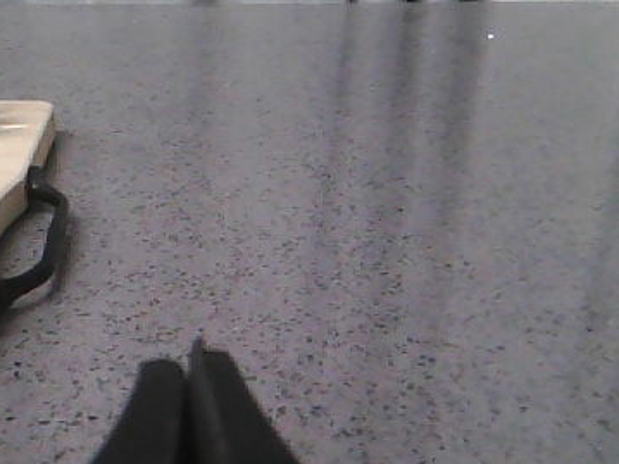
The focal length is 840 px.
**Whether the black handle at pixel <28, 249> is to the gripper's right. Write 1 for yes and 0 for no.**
0

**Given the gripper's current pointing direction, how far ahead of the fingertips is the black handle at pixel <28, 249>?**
Still 20.9 cm.

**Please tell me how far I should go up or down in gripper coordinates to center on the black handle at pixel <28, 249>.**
Move the gripper 7.1 cm down.

